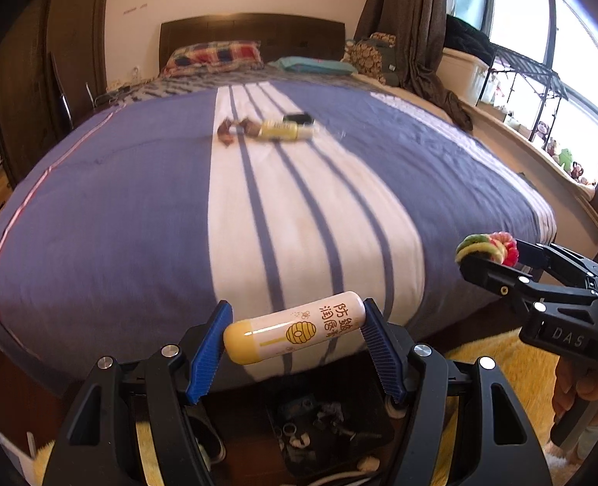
From this vantage point, how far off is the spot at pixel (x=329, y=285)? No need to be exact. Answer: 20 cm
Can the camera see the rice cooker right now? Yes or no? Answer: no
Give a pixel on a yellow bottle, and its distance along the optical axis in cm. Answer: (x=282, y=131), 34 cm
